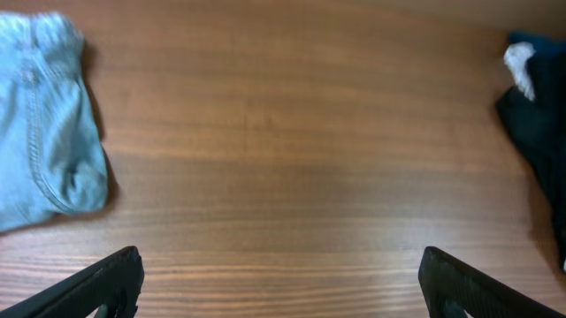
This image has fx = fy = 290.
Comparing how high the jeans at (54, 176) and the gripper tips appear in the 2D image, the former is higher.
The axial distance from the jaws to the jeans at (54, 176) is 0.172 m.
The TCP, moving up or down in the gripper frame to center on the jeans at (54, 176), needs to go 0.065 m down.
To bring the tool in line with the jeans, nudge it left.
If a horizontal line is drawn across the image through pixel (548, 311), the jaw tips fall above it.
